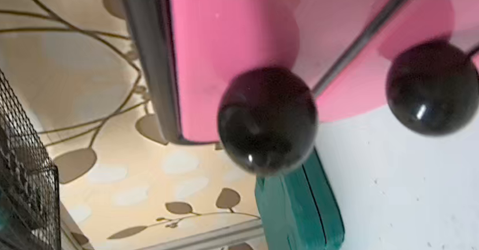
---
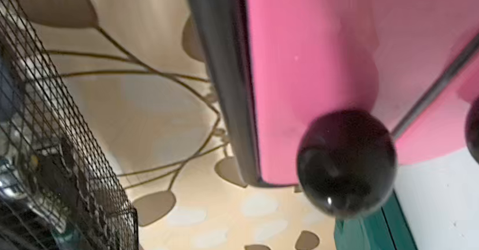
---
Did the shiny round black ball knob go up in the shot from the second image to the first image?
yes
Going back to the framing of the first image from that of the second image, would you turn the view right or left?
right
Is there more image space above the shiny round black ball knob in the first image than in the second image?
no
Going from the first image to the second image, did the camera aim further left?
yes
